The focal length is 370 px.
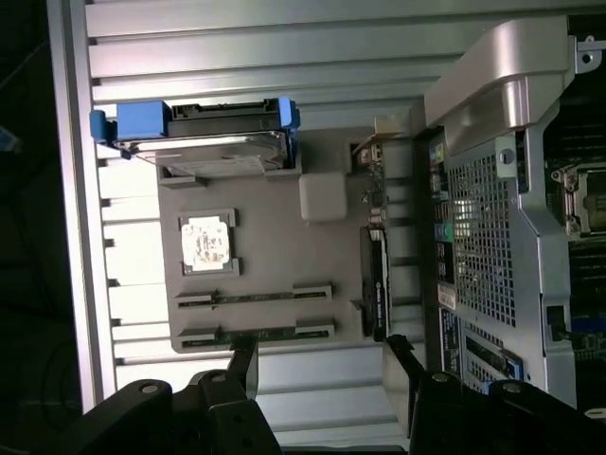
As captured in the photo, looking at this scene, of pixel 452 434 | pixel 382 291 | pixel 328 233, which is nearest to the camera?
pixel 452 434

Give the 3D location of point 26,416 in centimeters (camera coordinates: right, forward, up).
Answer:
(-90.2, 120.5, -60.2)

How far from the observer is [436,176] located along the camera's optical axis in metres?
0.336

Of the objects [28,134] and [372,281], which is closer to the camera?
[372,281]

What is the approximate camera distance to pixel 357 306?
13.40 inches

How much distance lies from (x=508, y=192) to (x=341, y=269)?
17.2 centimetres

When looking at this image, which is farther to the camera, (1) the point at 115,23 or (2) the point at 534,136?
(1) the point at 115,23

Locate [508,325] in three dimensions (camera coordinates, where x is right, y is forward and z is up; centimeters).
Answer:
(13.2, 23.6, -6.0)

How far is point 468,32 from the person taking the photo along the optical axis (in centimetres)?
36.3

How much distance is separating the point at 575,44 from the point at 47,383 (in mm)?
1508

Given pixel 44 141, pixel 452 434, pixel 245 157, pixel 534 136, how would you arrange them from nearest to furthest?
pixel 452 434
pixel 534 136
pixel 245 157
pixel 44 141

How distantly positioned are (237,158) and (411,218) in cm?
19.1

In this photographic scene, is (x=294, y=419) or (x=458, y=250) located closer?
(x=458, y=250)

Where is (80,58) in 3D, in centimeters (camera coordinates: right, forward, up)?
(-21.7, 36.2, 17.1)

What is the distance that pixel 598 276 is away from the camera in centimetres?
35.4

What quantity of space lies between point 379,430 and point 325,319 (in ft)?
0.420

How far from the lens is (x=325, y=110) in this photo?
365 mm

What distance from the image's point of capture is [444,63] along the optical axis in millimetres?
365

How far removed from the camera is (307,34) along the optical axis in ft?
1.190

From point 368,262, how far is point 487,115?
0.439ft

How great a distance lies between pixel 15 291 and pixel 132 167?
1131 millimetres

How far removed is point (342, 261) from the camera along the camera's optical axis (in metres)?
0.360

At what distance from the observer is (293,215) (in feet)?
1.178
